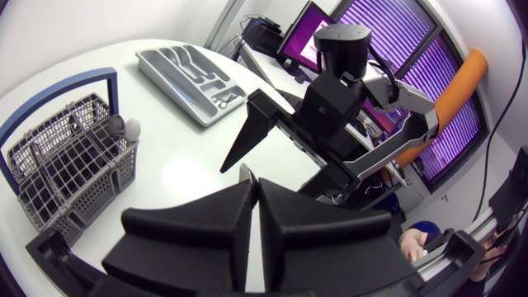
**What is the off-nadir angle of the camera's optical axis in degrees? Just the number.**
53

